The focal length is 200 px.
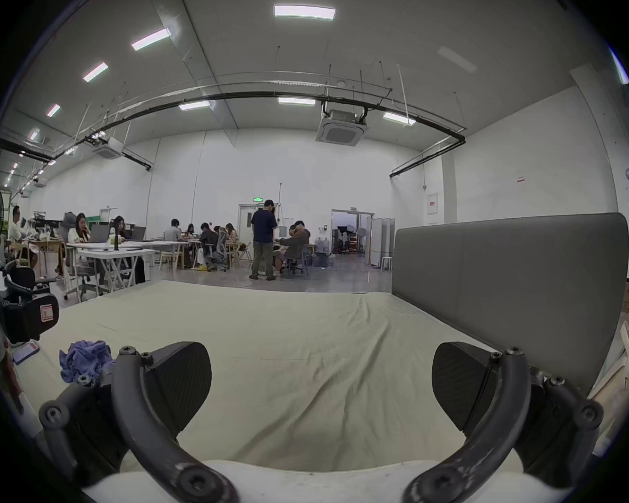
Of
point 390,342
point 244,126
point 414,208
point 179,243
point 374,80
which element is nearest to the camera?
point 390,342

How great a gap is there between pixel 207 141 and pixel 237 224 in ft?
12.486

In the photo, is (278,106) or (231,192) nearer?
(278,106)

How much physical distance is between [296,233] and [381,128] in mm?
5510

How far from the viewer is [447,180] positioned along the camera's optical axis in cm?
638.5

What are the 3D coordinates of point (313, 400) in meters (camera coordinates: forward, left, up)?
(0.392, 0.005, -0.363)

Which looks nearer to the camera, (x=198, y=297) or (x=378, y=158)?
(x=198, y=297)

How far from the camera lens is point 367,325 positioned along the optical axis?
0.864 meters

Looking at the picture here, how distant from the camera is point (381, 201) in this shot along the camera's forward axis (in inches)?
296.04

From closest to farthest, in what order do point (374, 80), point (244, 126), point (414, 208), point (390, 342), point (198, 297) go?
point (390, 342) → point (198, 297) → point (374, 80) → point (244, 126) → point (414, 208)

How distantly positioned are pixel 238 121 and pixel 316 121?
3.038m

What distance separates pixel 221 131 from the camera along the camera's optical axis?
6.514m

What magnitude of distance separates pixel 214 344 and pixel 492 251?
1.104m

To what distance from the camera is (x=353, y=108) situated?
16.709 feet

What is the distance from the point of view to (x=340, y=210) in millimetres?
7360

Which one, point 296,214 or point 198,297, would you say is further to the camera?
point 296,214

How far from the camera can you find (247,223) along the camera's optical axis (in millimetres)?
6976

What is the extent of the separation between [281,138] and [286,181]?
6.046 feet

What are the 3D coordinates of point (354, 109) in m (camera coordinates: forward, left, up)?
(5.139, -1.228, 4.516)

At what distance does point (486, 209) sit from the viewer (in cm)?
498.3

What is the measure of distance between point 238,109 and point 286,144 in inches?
92.07

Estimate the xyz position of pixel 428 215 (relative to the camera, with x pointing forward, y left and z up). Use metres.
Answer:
(7.380, -4.841, 1.509)

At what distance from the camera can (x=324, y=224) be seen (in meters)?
7.316
